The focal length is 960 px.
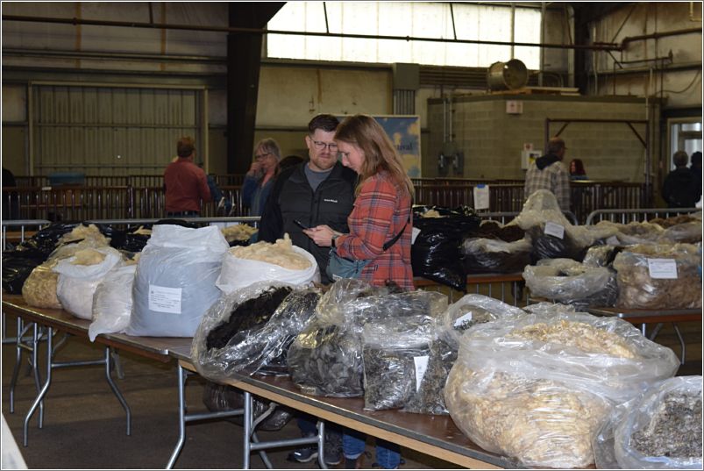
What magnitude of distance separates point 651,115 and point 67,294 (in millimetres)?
13658

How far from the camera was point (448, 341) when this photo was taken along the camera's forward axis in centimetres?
247

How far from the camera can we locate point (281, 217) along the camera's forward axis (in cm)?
418

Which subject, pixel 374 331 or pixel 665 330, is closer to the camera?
pixel 374 331

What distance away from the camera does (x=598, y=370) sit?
2.05 meters

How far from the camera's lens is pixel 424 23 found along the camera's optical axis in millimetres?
16484

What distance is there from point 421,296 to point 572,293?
2.09 metres

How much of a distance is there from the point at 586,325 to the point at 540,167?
21.5 feet

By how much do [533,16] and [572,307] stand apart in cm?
1565

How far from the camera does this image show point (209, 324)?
9.75 ft

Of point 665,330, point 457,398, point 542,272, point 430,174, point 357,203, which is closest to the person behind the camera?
point 457,398

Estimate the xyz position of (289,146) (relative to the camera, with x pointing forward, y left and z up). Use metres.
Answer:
(15.45, 1.01, 1.43)

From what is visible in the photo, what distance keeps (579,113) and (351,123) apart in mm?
12448

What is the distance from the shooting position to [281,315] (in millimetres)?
2902

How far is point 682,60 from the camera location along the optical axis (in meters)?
15.9

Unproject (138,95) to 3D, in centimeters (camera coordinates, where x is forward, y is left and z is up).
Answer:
(1489, 331, 218)

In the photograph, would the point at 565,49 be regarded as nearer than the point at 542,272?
No

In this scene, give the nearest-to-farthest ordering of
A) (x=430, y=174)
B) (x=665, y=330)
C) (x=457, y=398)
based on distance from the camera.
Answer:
(x=457, y=398) → (x=665, y=330) → (x=430, y=174)

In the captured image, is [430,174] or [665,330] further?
[430,174]

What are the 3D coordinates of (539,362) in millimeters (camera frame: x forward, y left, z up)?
(2074, -407, -276)

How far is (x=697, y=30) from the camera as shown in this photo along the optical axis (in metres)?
15.7

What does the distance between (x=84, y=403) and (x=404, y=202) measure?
288 centimetres

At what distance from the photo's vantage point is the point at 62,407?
215 inches
